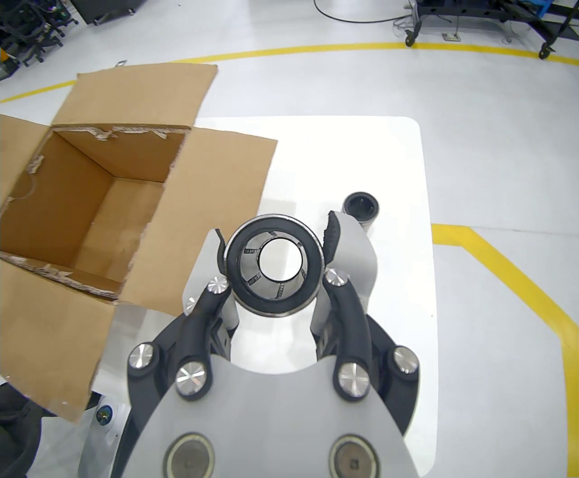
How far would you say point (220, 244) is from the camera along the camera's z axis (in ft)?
0.356

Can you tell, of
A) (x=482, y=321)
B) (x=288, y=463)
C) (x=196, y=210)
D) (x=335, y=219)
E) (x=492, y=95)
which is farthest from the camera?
(x=492, y=95)

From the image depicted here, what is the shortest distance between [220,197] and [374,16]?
94.98 inches

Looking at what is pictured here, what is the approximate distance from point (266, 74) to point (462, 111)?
1.325 metres

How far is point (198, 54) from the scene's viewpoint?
5.943 ft

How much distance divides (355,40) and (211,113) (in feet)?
4.072

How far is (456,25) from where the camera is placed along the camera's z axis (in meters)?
1.486

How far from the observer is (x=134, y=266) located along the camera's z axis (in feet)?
0.744

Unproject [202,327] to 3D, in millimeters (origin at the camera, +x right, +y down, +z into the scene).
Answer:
(-27, 33, 74)

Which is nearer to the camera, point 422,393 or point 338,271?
point 338,271

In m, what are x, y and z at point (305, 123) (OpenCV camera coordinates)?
(0.052, -0.236, 0.470)

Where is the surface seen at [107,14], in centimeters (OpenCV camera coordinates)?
(-234.0, -292.8, 255.0)

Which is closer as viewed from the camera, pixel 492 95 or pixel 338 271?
pixel 338 271

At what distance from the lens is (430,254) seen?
0.331 m

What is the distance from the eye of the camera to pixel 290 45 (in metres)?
1.650

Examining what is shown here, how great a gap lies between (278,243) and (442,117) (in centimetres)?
138.6

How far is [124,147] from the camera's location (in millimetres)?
357

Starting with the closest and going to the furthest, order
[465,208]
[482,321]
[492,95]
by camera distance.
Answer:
1. [482,321]
2. [465,208]
3. [492,95]

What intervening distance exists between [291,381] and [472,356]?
3.406 ft

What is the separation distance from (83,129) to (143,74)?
0.134 meters

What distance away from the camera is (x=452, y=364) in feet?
2.350

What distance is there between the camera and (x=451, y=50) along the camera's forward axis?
137.2 centimetres

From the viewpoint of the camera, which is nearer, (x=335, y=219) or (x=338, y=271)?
(x=338, y=271)
